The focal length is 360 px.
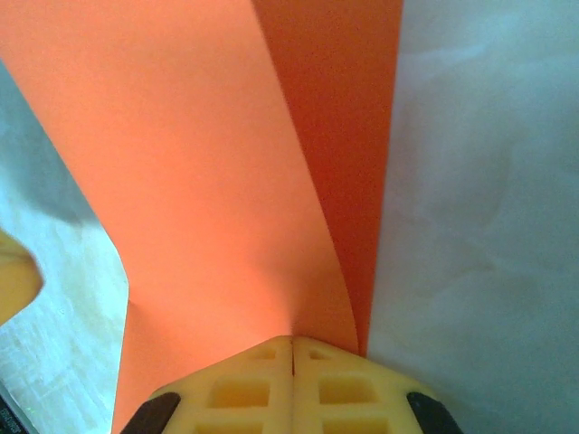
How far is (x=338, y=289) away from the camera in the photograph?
7.6 centimetres

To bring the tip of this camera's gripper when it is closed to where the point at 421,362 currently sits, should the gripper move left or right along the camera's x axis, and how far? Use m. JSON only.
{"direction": "right", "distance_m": 0.027}

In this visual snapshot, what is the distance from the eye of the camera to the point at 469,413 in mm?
70

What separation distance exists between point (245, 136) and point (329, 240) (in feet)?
0.10

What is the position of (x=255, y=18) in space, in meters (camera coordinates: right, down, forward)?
(-0.007, -0.039, 0.069)

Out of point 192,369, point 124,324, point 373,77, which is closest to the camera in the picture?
point 373,77

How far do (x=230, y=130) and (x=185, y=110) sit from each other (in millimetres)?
15

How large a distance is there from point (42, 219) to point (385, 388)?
0.620 feet

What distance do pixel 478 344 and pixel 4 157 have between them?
9.36 inches

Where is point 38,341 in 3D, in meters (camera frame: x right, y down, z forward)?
(-0.174, 0.084, 0.244)

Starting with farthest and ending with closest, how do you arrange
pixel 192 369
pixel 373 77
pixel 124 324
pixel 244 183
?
pixel 124 324 > pixel 192 369 > pixel 244 183 > pixel 373 77

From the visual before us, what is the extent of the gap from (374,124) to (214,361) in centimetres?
8.8

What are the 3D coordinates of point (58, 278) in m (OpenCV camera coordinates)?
(-0.125, 0.031, 0.190)

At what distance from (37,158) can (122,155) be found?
88 millimetres

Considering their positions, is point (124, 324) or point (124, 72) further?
point (124, 324)

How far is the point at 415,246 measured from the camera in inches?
2.67

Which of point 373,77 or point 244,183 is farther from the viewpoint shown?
point 244,183

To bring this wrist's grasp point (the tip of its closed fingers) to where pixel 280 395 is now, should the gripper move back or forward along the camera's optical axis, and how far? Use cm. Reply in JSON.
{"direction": "back", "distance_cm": 3.0}

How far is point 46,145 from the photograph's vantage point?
0.16 metres

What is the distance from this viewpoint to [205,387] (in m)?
0.07

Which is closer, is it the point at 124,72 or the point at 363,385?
the point at 363,385

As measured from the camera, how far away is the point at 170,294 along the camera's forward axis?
117mm

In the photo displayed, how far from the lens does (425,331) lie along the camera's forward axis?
0.233ft

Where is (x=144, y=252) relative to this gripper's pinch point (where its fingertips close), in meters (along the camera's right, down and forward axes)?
(-0.050, -0.024, 0.027)

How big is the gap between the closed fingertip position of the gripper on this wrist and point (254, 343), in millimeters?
12

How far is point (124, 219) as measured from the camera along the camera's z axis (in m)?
0.12

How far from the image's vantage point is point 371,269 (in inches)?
2.88
